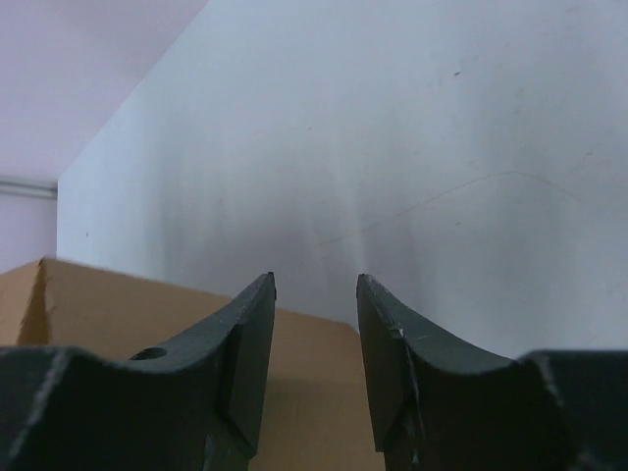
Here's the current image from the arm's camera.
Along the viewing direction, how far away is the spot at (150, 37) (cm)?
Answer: 46.1 cm.
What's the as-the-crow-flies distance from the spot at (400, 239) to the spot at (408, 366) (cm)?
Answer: 17.5 cm.
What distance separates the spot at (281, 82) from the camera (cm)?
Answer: 33.2 cm.
